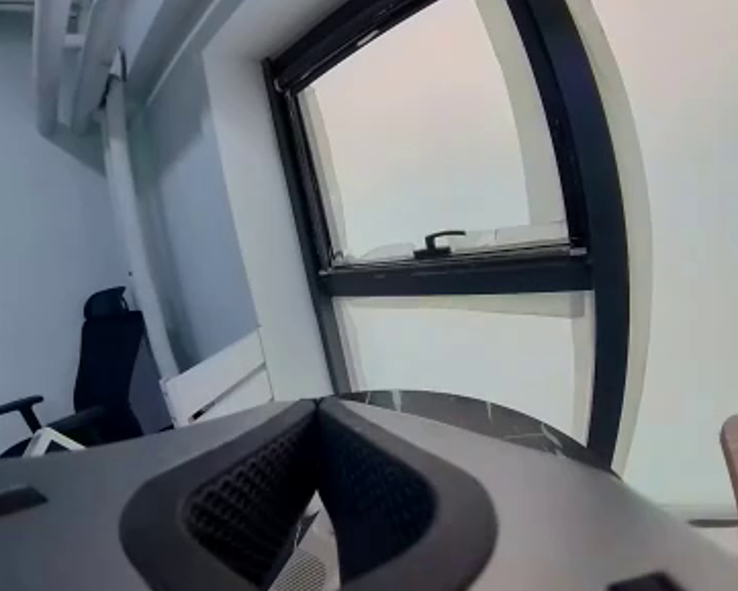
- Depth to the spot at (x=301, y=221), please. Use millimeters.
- 1084mm
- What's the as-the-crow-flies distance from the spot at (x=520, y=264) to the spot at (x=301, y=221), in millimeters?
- 735mm
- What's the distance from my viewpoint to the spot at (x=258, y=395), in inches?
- 34.4in
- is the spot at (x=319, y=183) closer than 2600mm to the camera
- yes
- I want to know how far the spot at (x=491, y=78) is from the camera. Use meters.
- 0.666m
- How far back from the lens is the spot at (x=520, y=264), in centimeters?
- 73.9cm
